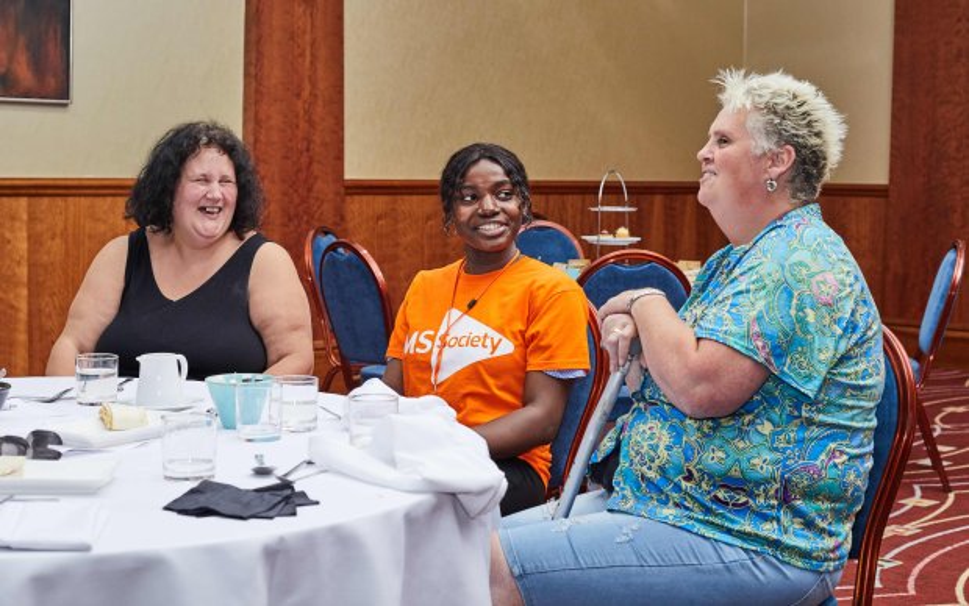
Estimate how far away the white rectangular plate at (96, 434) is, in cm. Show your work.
Edge pixels: (56, 432), (163, 424)
Real span ≈ 17.4 cm
Span in pixels = sqrt((163 - 56)^2 + (432 - 424)^2) = 107 px
Focal length ≈ 1350 px
Depth = focal length * real span / span in pixels = 1350 * 17.4 / 107 = 219.5 cm
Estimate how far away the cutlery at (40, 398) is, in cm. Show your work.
Edge pixels: (15, 398), (73, 389)
Real span ≈ 11.4 cm
Span in pixels = sqrt((73 - 15)^2 + (398 - 389)^2) = 59 px
Depth = focal length * real span / span in pixels = 1350 * 11.4 / 59 = 260.8 cm
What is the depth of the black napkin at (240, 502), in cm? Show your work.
Edge pixels: (167, 502), (318, 502)
Real span ≈ 19.9 cm
Span in pixels = 318 - 167 = 151 px
Depth = focal length * real span / span in pixels = 1350 * 19.9 / 151 = 177.9 cm
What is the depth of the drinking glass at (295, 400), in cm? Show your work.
Edge pixels: (298, 375), (298, 433)
Real span ≈ 10.0 cm
Span in pixels = 433 - 375 = 58 px
Depth = focal length * real span / span in pixels = 1350 * 10.0 / 58 = 232.8 cm
